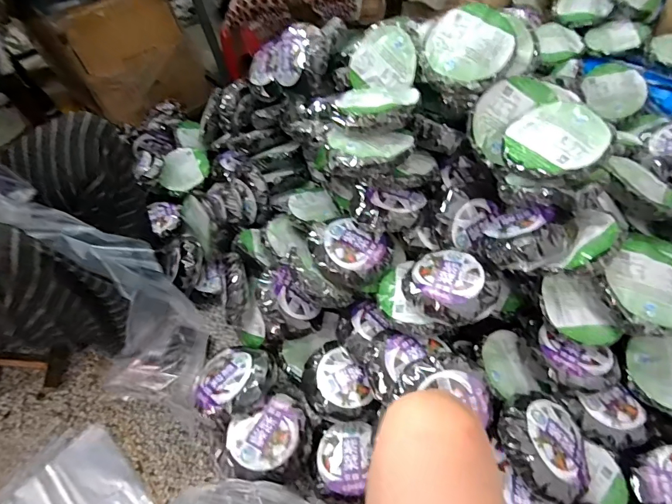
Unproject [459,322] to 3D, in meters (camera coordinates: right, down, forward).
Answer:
(0.208, 0.118, 0.671)

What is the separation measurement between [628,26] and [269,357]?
1310 mm

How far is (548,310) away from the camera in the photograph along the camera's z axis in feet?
2.260

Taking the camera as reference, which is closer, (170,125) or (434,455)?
(434,455)

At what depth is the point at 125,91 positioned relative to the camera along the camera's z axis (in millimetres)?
1370

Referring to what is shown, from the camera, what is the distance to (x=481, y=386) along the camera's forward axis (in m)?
0.612

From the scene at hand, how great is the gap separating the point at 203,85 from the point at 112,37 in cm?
29.5

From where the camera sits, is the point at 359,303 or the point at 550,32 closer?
the point at 359,303

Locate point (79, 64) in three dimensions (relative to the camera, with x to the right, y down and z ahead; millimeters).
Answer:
(-777, -570, 1275)

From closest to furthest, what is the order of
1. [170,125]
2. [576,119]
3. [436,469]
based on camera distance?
[436,469] → [576,119] → [170,125]

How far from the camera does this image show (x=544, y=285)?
709 millimetres

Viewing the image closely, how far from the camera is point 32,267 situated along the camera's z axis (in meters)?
0.588

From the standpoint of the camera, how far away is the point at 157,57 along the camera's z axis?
4.536ft

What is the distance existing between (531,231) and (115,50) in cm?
135.4

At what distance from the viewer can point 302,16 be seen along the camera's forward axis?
3.569 ft

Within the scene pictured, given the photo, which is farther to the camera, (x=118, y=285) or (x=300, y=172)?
(x=300, y=172)

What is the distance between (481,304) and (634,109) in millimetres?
734

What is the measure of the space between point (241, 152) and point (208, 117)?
0.166m

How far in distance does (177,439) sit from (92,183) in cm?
56.3

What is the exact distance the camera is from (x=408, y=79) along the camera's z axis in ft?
2.636

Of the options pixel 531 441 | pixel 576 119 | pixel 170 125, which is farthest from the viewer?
pixel 170 125

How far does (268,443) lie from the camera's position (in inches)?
27.64

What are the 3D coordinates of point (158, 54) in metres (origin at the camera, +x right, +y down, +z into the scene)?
(-0.588, -0.657, 1.381)
